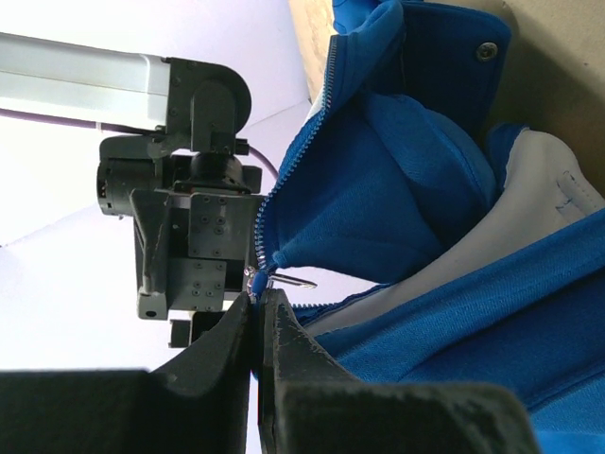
### What distance is there between the surface at 384,347 and the surface at 445,356, in mm? Just the number.
27

### Please compute the straight-line distance between the surface at 249,45 and the surface at 426,367. Measure in mm. Just the number.
865

### What's the range from the camera to the surface at 173,253, in mm? Just the number.
280

### Give me the range from the camera to the surface at 384,347. Measure in mm. Just the number.
161

### What distance is the surface at 426,367 from the camera at, in mm? Just the number.
166

